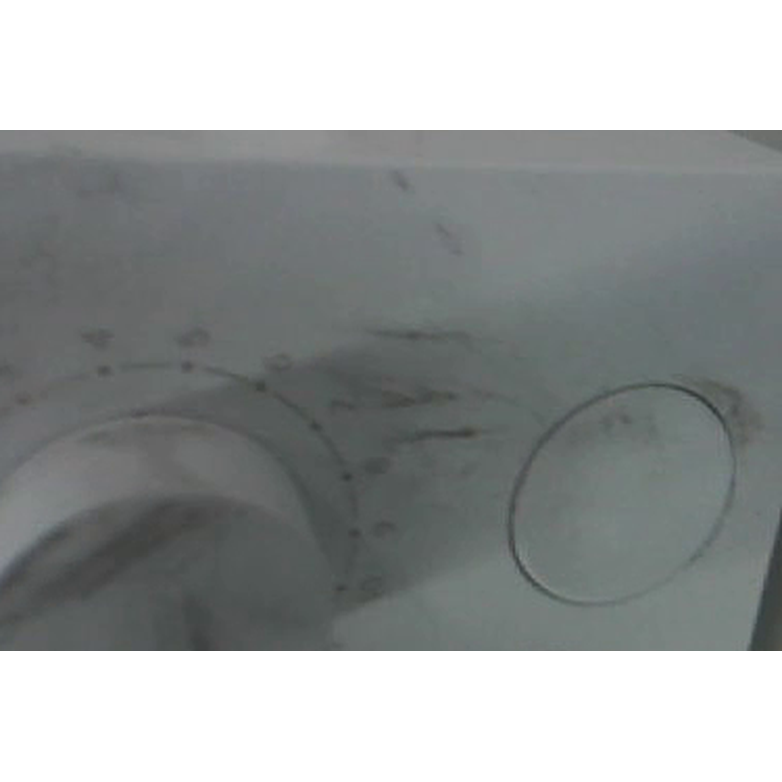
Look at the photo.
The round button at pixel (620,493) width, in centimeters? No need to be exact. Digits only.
3
